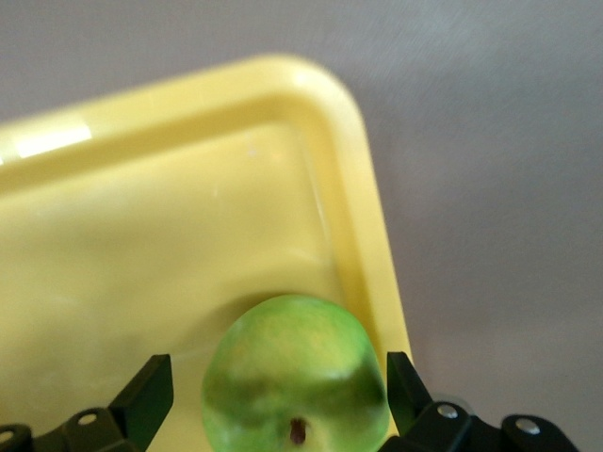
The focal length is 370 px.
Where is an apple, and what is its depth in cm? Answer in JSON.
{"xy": [296, 375], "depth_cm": 14.0}
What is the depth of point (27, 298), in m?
0.181
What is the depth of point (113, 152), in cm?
15.7
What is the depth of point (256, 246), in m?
0.184
